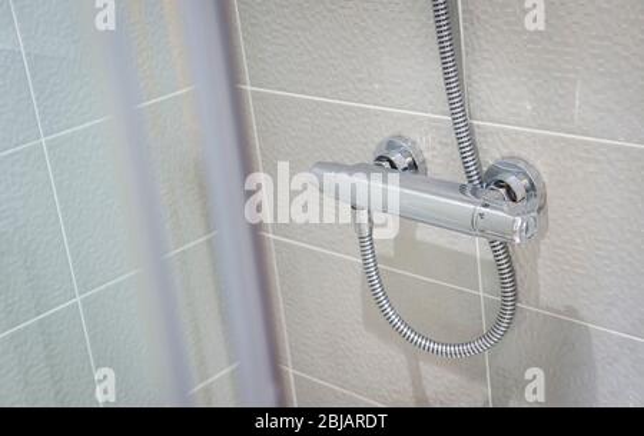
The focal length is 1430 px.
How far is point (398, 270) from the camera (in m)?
1.711
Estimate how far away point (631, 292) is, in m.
1.509
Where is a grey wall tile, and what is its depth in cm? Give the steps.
Pixel: (357, 145)
Edge pixels: (254, 93), (477, 276)
Size in pixels = √((477 - 254)² + (276 - 93)²) = 288 px
Physical size ≈ 34.0 cm
Depth = focal length · physical size / size in pixels = 1430 · 34.0 / 288 = 168.8 cm
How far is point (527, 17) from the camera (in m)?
1.468
